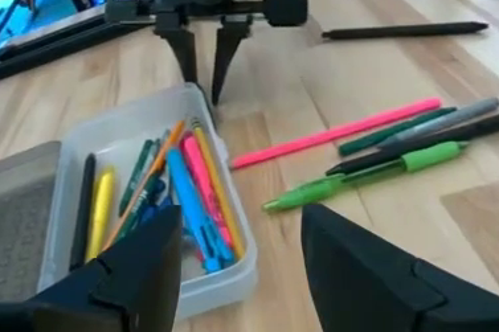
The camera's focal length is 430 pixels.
- Which horizontal direction in the image must a gripper holding the blue pen at pixel [197, 220] go to deliver it to the green pen at pixel [313, 192], right or left?
- right
- With x set to the green pen at pixel [313, 192]'s center column, would img[:, x:] contain the blue pen at pixel [197, 220]'s center?
- no
- In a coordinate system for this image where y increases upward, would the pink pen at pixel [192, 152] get a lower y value than the blue pen at pixel [197, 220]?
- no
- Compared with the pink pen at pixel [192, 152], does the blue pen at pixel [197, 220] have more room between it and the photo's top edge?
- yes
